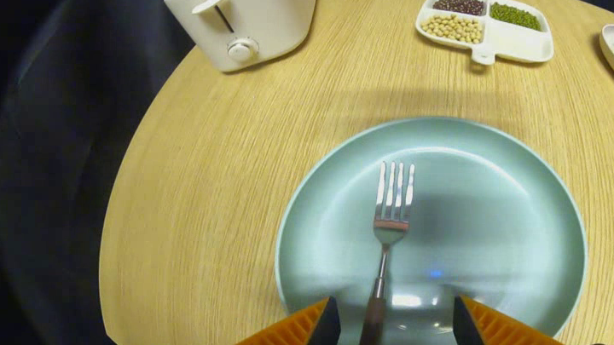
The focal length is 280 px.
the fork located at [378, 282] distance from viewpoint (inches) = 6.5
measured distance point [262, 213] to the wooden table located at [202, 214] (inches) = 2.9
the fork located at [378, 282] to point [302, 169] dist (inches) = 4.9
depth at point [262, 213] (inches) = 9.5
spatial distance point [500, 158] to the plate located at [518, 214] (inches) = 1.9
